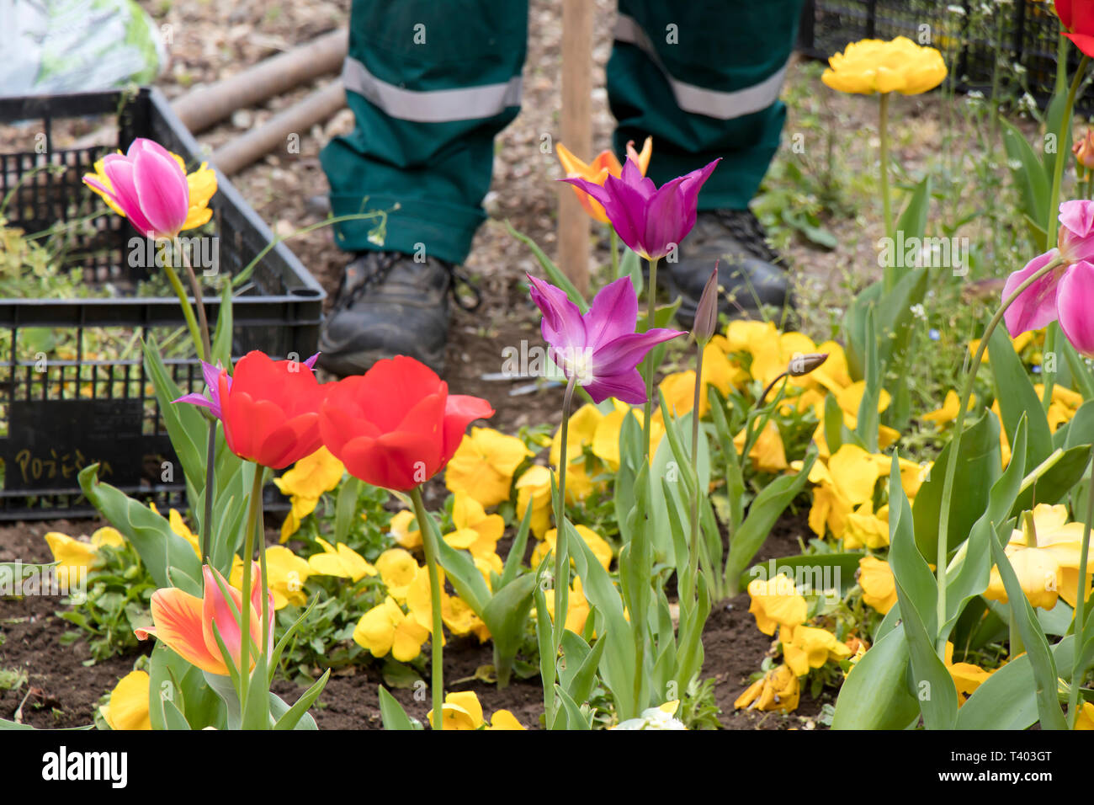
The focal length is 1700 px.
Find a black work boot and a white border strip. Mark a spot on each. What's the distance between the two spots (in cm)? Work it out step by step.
Black work boot: pixel (387, 312), depth ≈ 169.0 cm
White border strip: pixel (432, 98), depth ≈ 169.1 cm
Gap across the image ≈ 21.8 cm
Depth gap = 169.1 − 169.0 = 0.1 cm
Distance = √(gap across the image² + depth gap²) = √(21.8² + 0.1²) = 21.8 cm
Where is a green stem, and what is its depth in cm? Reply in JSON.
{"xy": [955, 448], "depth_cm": 92.8}
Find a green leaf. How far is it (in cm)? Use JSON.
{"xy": [1032, 644], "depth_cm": 86.6}
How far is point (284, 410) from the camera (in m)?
0.768
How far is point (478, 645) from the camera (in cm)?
121.7
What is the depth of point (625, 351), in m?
0.819
